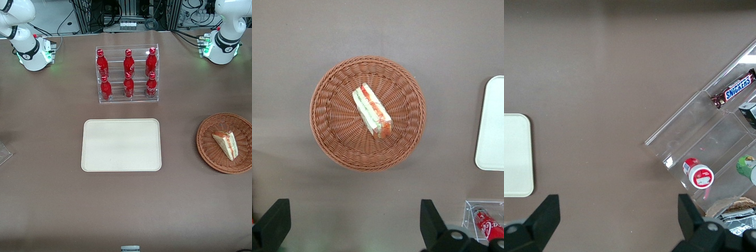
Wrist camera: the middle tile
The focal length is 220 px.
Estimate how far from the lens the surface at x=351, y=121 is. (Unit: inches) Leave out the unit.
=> 23.9
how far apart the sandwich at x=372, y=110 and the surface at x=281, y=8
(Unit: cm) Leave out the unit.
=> 35.6
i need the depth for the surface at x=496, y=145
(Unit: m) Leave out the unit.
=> 0.636
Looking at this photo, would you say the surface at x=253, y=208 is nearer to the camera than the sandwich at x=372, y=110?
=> nope
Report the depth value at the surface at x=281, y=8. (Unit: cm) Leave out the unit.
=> 56.5
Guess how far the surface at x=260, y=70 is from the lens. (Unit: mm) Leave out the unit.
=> 590
